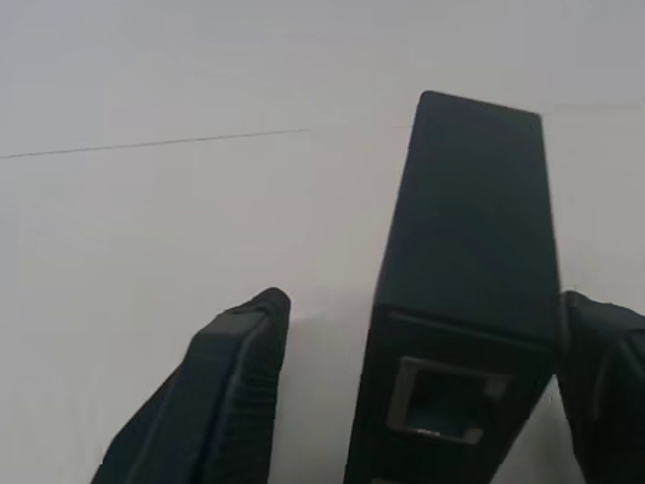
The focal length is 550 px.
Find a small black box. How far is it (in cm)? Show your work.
Position in the image: (464, 320)
Opposite edges: (373, 308), (561, 347)
Size in pixels = √((561 - 373)² + (347 - 308)²) = 192 px
True size ≈ 2.1 cm
Depth = focal length · true size / size in pixels = 550 · 2.1 / 192 = 6.0 cm
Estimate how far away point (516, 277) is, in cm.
6.5
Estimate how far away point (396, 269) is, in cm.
6.6
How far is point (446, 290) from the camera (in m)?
0.064
